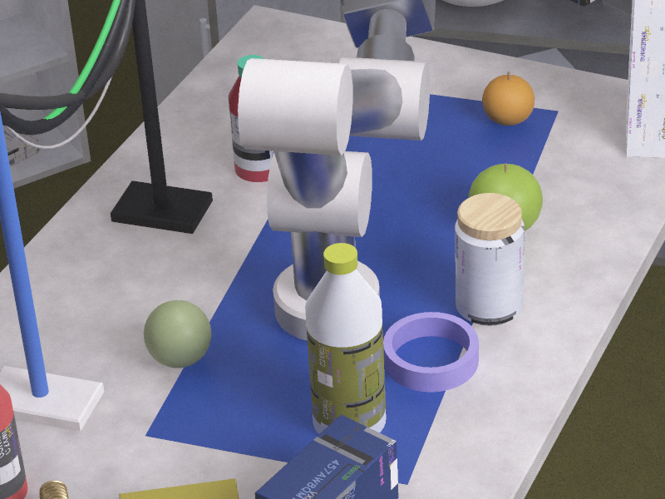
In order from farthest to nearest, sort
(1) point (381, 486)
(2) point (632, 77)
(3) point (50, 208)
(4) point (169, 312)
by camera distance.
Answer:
(3) point (50, 208) > (2) point (632, 77) > (4) point (169, 312) > (1) point (381, 486)

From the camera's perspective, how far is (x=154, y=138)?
211.2cm

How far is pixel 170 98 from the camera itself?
7.754ft

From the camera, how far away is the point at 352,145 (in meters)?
2.267

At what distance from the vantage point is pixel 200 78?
7.861 ft

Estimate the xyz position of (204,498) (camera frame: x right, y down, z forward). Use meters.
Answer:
(-0.115, 0.223, 1.787)

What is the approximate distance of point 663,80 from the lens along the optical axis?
2158 mm

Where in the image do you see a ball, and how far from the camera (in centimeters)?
(177, 333), 192.5 centimeters

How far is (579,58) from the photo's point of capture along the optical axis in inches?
137.25

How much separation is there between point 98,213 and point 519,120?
48.8 cm

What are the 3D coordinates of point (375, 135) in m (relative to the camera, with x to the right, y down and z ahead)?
(0.045, -0.118, 2.072)

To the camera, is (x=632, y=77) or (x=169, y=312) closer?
(x=169, y=312)

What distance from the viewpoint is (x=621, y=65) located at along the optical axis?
3.463 m

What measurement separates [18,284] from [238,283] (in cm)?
30.5

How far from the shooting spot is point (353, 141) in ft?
7.456

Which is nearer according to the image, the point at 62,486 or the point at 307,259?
the point at 62,486

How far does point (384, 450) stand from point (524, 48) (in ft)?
6.123

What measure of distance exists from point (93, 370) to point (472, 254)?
39.2 centimetres
